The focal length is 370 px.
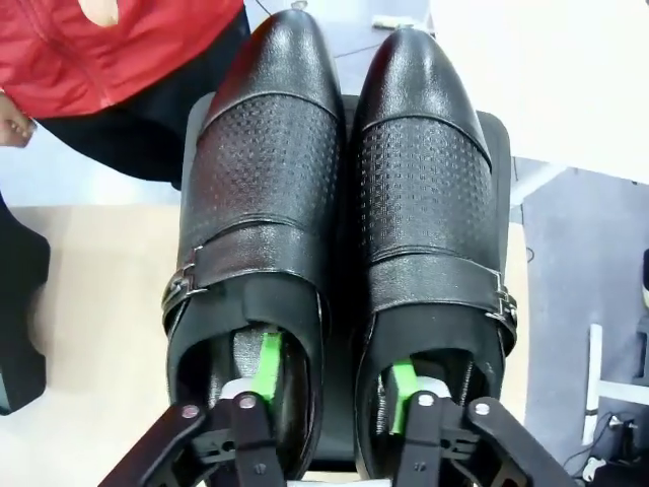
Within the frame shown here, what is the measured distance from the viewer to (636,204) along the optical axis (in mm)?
1218

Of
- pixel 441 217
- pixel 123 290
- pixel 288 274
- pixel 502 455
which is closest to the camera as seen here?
pixel 502 455

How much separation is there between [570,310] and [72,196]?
1.944m

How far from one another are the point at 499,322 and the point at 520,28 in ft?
1.459

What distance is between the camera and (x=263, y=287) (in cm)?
11.9

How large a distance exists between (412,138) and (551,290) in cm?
125.5

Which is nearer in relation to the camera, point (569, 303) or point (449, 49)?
point (449, 49)

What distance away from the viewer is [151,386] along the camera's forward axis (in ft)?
0.951

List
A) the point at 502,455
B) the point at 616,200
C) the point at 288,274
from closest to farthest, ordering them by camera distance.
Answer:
the point at 502,455
the point at 288,274
the point at 616,200

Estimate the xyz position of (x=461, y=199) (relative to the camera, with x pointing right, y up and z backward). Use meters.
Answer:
(0.058, 0.022, -0.148)

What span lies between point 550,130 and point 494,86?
3.22 inches

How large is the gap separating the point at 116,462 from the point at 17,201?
1561mm

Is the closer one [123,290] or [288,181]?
[288,181]

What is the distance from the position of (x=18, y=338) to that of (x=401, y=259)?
35.2cm

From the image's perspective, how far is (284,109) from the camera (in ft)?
0.515

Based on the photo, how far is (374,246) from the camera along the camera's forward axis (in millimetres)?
148

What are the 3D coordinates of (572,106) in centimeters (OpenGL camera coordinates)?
(30.5, 17.9, -35.7)

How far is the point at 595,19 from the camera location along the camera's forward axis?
0.391 metres

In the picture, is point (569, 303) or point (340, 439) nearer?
point (340, 439)

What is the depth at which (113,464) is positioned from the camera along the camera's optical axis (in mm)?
274

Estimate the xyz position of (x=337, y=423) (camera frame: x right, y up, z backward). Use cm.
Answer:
(0.8, -11.0, -21.8)

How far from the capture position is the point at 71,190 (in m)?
1.214

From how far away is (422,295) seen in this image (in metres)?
0.128
